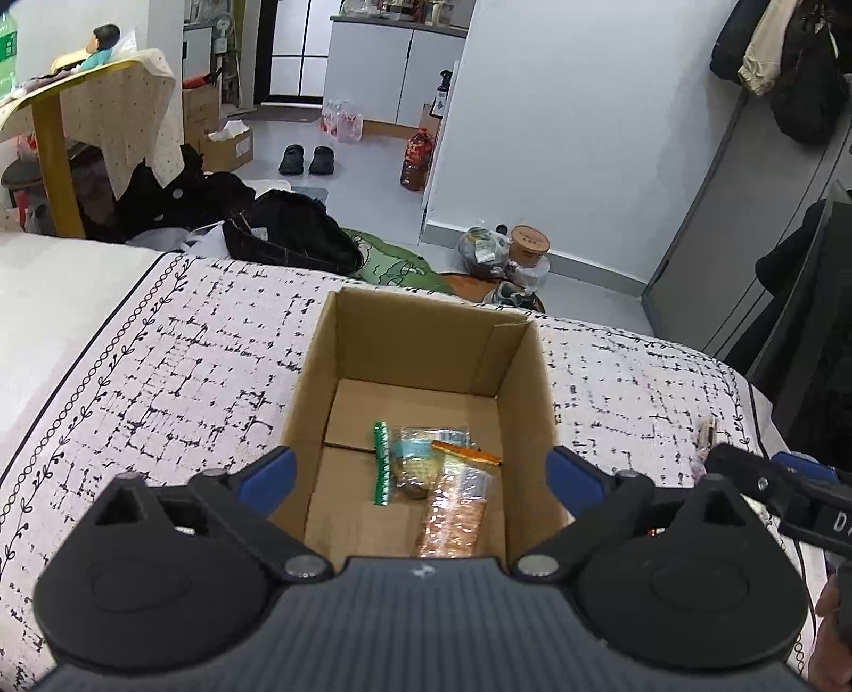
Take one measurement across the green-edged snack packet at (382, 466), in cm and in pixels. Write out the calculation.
Real size: about 6.2 cm
Edge pixels: (382, 421), (382, 505)
Size in the image = 505 - 421 = 84 px
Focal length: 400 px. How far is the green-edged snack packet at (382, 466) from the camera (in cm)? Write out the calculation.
Distance = focal length * real size / size in the image = 400 * 6.2 / 84 = 29.5 cm
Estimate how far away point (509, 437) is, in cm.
29.5
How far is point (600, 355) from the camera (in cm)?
40.5
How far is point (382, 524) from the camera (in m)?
0.26
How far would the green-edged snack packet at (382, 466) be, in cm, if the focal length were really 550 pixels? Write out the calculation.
Distance = focal length * real size / size in the image = 550 * 6.2 / 84 = 40.6 cm
